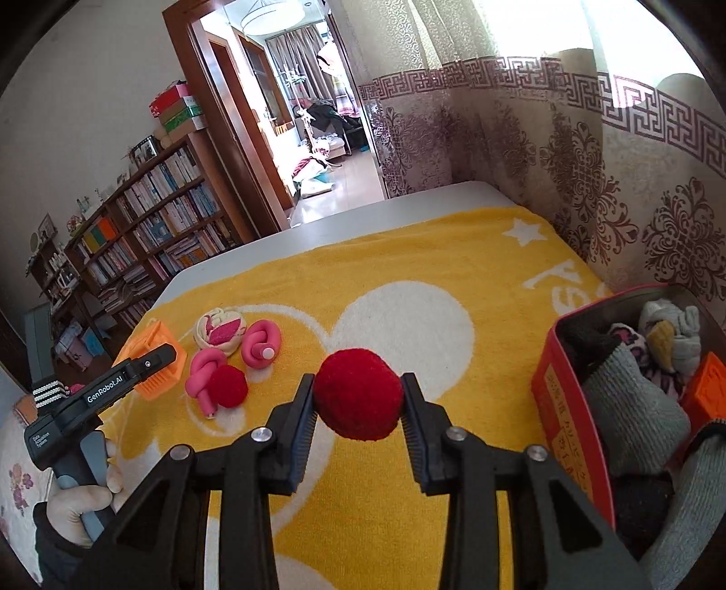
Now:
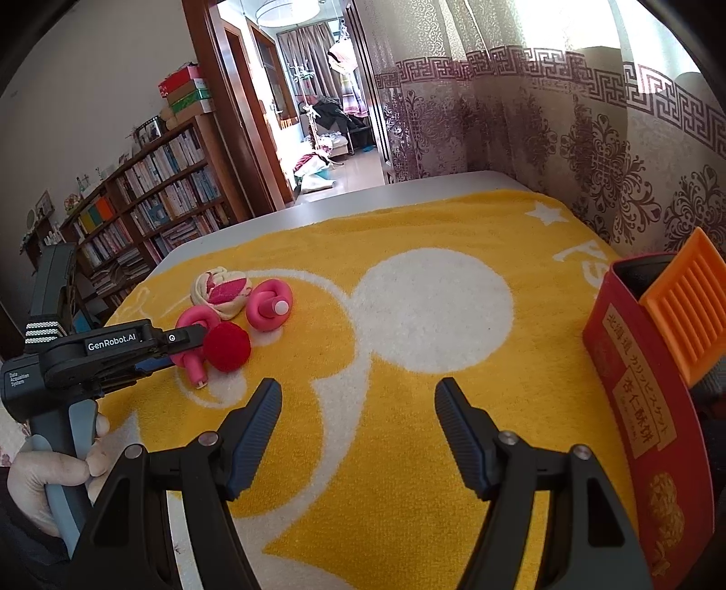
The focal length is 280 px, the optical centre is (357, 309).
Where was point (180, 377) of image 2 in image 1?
[191, 408]
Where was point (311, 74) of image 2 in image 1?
[303, 77]
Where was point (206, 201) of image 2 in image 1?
[206, 216]
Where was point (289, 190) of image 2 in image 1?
[289, 196]
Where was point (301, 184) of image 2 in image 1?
[300, 188]
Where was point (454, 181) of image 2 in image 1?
[438, 197]
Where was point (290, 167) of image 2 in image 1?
[288, 173]
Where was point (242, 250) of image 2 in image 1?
[238, 281]
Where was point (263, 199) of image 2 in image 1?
[262, 210]
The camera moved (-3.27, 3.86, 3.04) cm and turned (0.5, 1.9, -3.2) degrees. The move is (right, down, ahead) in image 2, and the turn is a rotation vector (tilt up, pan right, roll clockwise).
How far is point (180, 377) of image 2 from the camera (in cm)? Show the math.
Match in image 1: (191, 408)
Lens distortion: too large to triangulate
Depth ≈ 22.0 cm
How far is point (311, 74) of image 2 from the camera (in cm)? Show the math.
Match in image 1: (303, 77)
Lens distortion: too large to triangulate
Depth ≈ 288.5 cm
